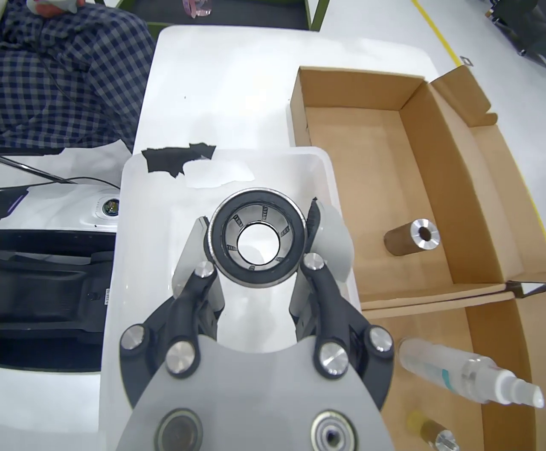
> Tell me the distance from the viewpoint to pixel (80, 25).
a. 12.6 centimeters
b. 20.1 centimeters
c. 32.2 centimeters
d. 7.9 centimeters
c
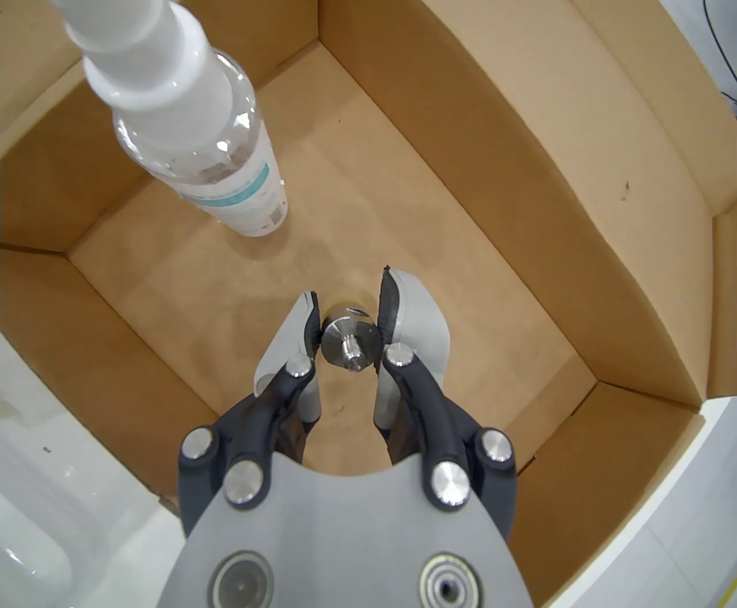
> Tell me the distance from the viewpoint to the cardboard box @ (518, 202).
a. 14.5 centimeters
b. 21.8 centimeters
a
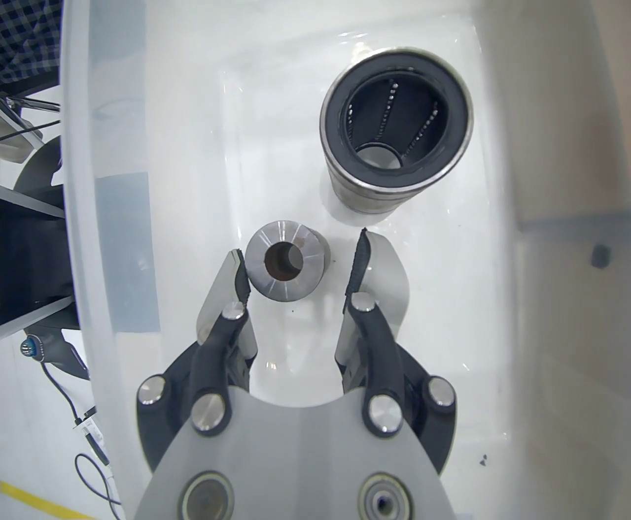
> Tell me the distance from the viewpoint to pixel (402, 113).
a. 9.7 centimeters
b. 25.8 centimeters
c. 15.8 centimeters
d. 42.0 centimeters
a
